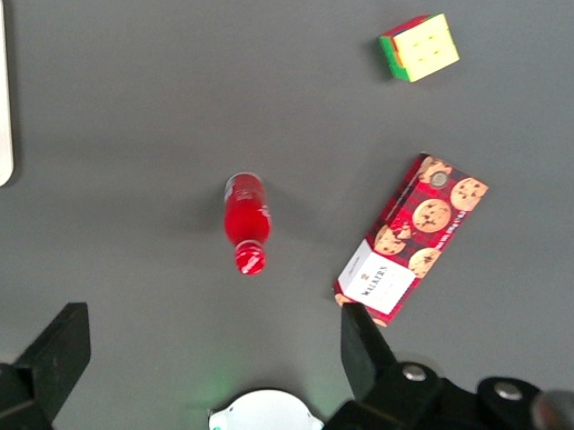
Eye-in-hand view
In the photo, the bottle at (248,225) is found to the right of the gripper.
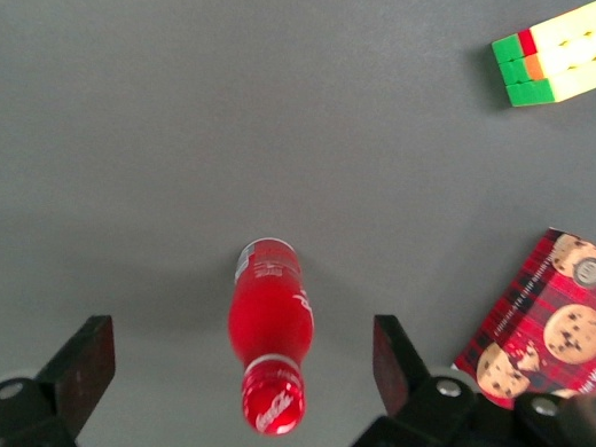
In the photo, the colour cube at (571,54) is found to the right of the gripper.
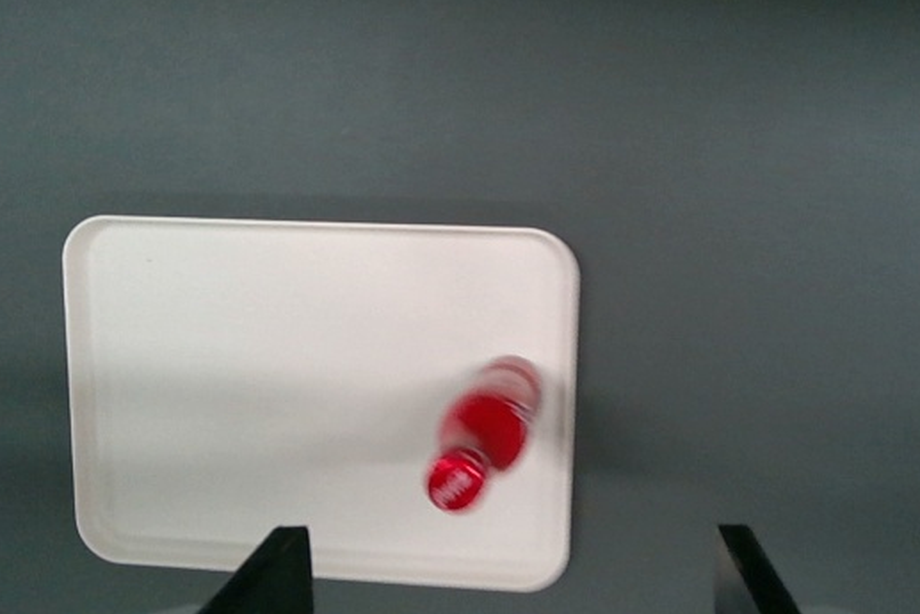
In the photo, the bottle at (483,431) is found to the left of the gripper.
